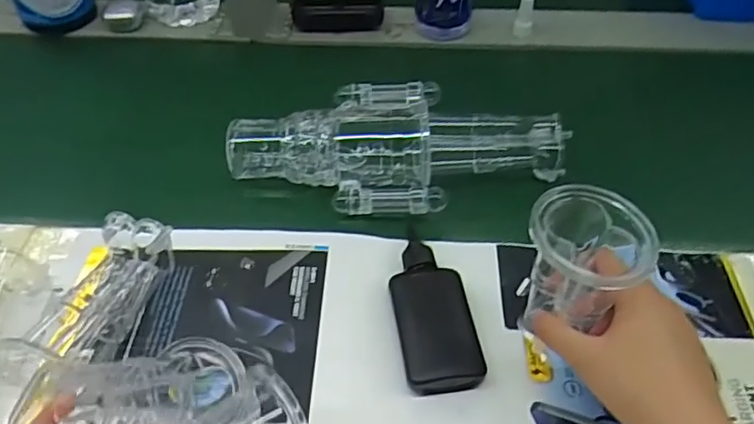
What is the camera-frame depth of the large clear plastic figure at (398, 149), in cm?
53.0
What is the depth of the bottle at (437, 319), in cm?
44.2
